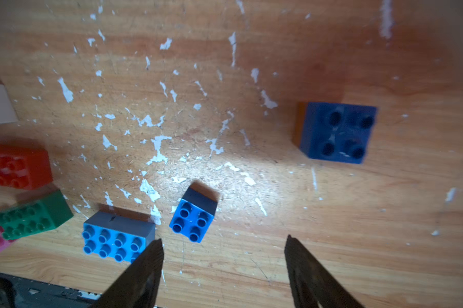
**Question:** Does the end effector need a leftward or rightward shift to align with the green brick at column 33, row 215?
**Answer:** Left

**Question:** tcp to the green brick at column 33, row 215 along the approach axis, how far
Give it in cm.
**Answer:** 6.0 centimetres

